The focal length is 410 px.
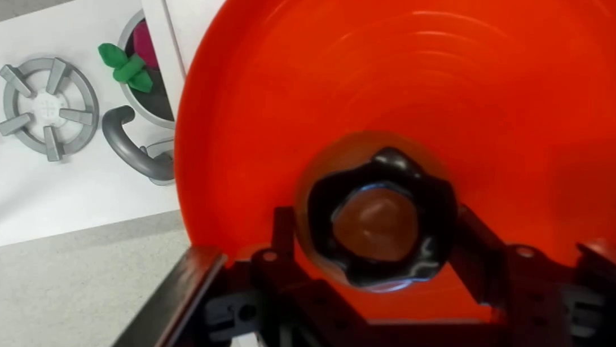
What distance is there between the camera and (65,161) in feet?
1.88

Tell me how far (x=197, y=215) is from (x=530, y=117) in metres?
0.13

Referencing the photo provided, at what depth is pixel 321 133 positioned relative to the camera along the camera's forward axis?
0.17 m

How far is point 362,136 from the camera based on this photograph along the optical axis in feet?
0.51

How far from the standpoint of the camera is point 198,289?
10.3cm

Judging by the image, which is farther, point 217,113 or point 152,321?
point 217,113

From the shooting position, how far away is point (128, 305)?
3.658 ft

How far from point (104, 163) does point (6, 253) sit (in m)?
0.80

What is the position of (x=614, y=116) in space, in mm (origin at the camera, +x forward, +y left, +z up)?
(151, -109, 20)

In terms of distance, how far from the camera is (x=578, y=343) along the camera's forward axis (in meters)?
0.12

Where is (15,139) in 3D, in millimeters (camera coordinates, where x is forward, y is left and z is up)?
(570, 409, 48)

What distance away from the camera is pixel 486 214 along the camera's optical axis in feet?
0.55

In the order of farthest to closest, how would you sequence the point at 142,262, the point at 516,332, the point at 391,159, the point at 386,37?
the point at 142,262, the point at 386,37, the point at 391,159, the point at 516,332

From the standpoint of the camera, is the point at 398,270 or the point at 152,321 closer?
the point at 152,321

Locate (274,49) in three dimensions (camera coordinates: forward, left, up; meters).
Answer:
(0.164, 0.013, 0.049)

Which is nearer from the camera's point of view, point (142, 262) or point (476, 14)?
point (476, 14)

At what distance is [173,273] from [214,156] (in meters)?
0.07

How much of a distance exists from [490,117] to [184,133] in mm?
117

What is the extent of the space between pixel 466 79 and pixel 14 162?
634 mm

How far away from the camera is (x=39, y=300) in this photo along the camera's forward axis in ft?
3.71

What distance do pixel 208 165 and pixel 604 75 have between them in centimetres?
14.9

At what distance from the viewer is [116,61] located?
1.720ft

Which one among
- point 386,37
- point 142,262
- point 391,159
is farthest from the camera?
point 142,262
